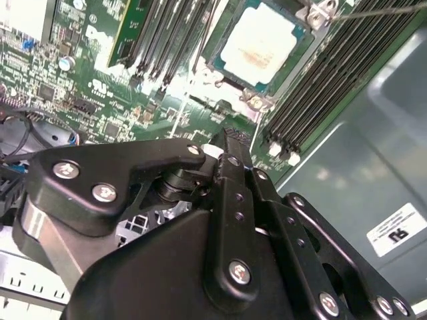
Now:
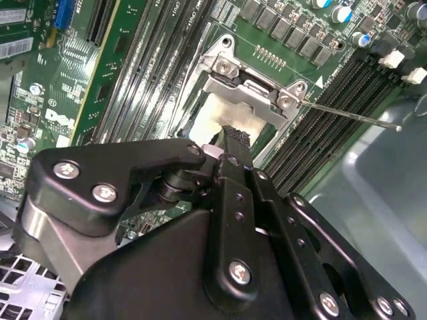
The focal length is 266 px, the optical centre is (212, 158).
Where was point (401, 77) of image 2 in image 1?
out of view
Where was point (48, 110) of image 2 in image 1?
[89, 26]
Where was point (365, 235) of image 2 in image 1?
[390, 144]
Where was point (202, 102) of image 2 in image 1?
[235, 18]
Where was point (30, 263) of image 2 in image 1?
hidden
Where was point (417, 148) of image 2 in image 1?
out of view
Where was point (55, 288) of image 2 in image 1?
hidden
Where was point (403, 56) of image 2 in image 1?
out of view
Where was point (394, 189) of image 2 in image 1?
[421, 100]
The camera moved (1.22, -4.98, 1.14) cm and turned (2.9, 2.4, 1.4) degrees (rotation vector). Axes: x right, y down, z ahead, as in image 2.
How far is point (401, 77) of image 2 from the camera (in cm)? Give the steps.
Match in image 1: out of view, so can't triangulate
Estimated depth ≈ 15.9 cm
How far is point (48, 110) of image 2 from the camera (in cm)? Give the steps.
Match in image 1: (89, 26)
Lens distortion: small
With the camera's turn undone = (89, 26) rotated by (-2.9, -2.4, -1.4) degrees = (75, 43)
Shift in y = 43 - 110 = -67 px
Pixels from centre = 43 - 158 = -115 px
Depth = (focal length × move down - pixels from centre × move ahead) / shift = (266 × (-4.98) - (-115) × 1.14) / (-67) = (-1324.68 - (-131.1)) / (-67) = -1193.58 / (-67) = 17.8 cm
